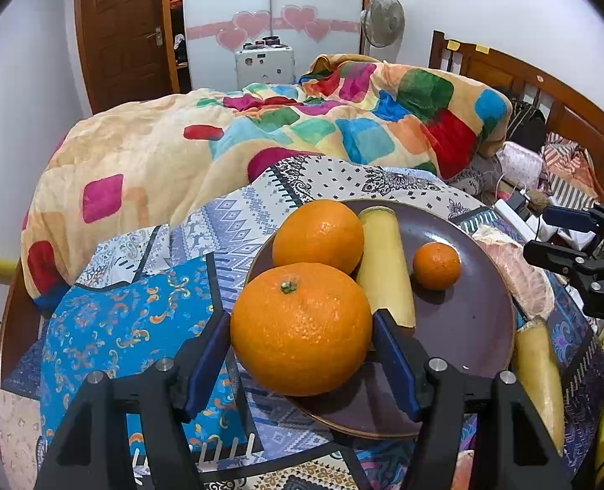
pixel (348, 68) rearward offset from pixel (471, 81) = 27.1 cm.
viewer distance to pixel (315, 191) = 32.5 cm.
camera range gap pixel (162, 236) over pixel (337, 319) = 21.6 cm.
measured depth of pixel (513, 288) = 16.7 cm.
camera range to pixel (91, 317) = 16.1 cm.
